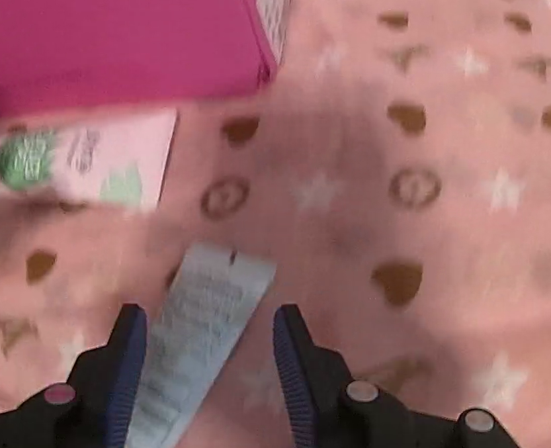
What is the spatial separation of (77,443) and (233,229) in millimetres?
108

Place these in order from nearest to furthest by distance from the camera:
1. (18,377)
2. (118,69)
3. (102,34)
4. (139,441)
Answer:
(139,441) < (18,377) < (102,34) < (118,69)

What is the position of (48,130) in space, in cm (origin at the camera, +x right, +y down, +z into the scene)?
(-11.2, -4.7, 17.7)

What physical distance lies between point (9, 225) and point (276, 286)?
0.487ft

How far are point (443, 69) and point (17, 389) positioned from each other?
245mm

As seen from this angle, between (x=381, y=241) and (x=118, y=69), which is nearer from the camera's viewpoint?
(x=381, y=241)

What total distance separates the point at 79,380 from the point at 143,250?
90mm

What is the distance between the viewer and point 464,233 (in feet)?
0.458

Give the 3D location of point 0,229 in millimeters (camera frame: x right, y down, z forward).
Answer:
(-147, 4, 183)

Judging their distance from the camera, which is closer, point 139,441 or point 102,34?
point 139,441

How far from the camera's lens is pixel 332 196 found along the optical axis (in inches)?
6.23

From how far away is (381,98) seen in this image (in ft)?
0.579

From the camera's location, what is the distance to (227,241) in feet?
0.517

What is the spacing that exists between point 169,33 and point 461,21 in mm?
160

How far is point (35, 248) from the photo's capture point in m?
0.173

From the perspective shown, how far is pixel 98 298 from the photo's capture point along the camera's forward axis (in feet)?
0.506

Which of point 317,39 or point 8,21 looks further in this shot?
point 317,39

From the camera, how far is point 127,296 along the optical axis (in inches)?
6.01

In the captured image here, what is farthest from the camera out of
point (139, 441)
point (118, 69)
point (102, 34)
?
point (118, 69)

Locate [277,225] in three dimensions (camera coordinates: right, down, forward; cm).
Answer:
(0.1, 0.0, 15.6)

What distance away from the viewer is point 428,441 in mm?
70

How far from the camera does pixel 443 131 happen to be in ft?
0.534

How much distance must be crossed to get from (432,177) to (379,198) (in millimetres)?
25
